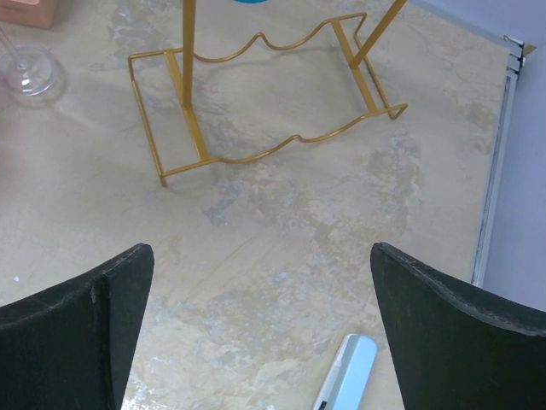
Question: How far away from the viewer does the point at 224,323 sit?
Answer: 429 millimetres

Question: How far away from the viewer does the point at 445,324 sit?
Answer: 89 millimetres

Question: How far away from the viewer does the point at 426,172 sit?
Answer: 538 millimetres

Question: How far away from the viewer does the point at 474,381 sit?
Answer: 76 millimetres

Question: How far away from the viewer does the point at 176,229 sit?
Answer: 445 millimetres

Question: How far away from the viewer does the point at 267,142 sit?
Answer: 498 millimetres

